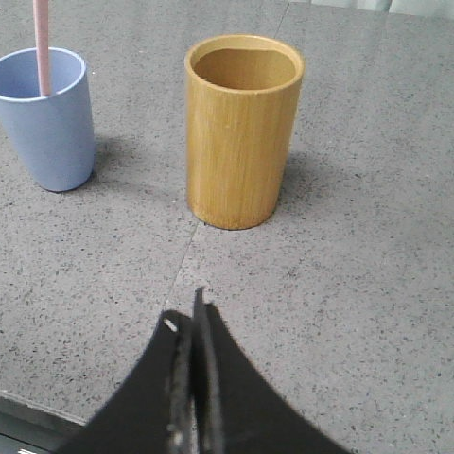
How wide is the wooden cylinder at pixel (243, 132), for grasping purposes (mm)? approximately 77mm
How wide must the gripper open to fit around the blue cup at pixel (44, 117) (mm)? approximately 72mm
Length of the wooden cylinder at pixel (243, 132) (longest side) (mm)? approximately 149mm
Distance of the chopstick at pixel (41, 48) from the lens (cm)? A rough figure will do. approximately 30cm
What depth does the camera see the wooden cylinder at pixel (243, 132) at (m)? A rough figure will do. approximately 0.32m
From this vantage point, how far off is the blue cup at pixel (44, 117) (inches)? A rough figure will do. approximately 14in
